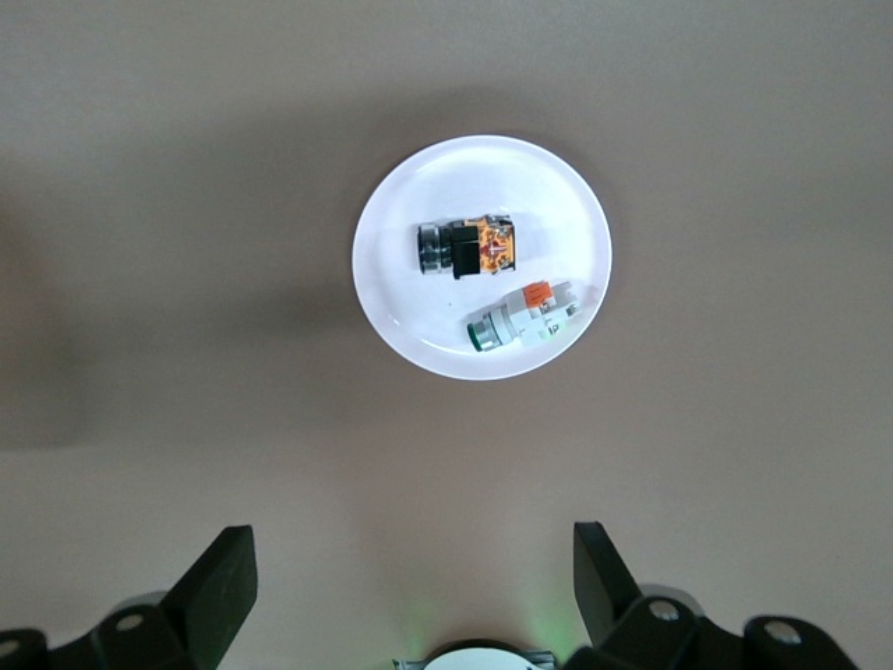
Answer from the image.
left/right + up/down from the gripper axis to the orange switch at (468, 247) Right: 2.5 centimetres; up: 9.6 centimetres
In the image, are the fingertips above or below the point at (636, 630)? Above
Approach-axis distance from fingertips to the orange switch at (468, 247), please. 21.4 centimetres
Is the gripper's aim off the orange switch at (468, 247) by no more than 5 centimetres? No
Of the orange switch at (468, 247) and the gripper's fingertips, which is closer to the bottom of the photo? The gripper's fingertips
